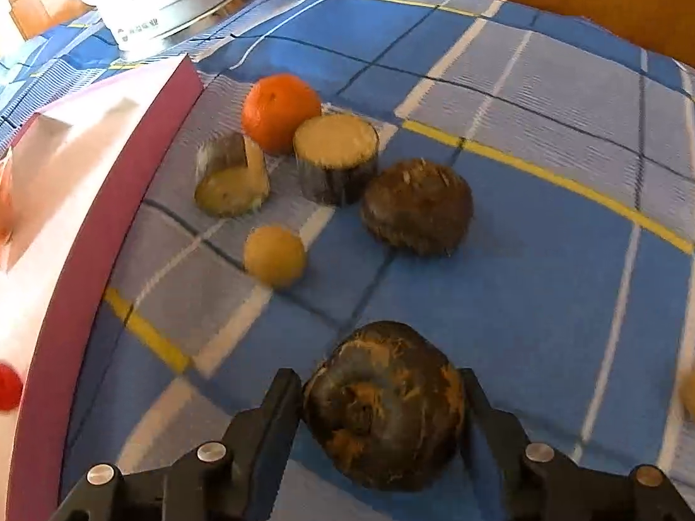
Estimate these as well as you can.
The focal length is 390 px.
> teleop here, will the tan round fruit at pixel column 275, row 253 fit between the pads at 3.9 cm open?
Yep.
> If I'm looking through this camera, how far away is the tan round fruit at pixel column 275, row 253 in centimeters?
Approx. 14 cm.
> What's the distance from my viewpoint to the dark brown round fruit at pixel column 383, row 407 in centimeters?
Approx. 9 cm.
